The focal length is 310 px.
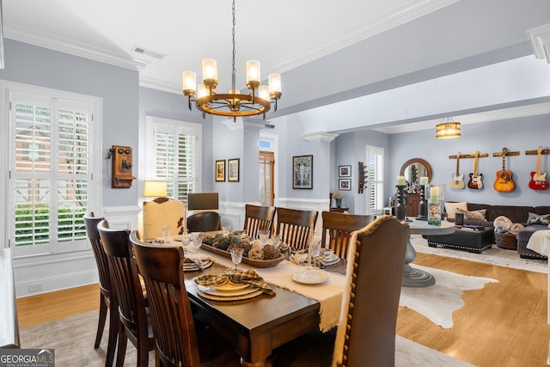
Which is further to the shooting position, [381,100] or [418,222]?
[381,100]

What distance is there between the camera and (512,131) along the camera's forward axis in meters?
6.62

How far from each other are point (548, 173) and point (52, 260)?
851cm

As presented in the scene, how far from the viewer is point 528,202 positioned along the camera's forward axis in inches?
251

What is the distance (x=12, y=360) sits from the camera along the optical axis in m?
0.78

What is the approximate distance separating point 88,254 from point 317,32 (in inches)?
144

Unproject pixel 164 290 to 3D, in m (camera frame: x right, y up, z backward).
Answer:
(-0.42, -0.41, -1.17)

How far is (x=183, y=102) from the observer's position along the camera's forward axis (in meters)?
5.08

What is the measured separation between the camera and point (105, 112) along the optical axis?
12.3 feet

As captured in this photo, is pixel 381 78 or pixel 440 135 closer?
pixel 381 78

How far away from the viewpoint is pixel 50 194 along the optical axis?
3.41m

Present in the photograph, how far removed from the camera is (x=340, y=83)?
3379mm

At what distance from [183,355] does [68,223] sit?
10.3ft

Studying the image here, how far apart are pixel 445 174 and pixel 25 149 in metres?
8.25

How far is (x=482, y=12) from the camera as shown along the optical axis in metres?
2.40

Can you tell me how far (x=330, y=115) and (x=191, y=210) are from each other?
3.28 meters

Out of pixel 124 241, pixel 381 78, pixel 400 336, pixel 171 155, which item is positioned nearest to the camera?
pixel 124 241

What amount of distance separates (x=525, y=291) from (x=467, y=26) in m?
3.00

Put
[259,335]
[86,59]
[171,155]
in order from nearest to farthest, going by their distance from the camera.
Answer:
[259,335], [86,59], [171,155]

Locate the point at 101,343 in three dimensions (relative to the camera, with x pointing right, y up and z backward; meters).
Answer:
(-1.32, -1.22, -2.33)

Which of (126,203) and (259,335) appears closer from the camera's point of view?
(259,335)

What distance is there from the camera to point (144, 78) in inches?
180

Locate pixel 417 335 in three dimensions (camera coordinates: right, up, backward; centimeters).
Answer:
(117, -125, -252)
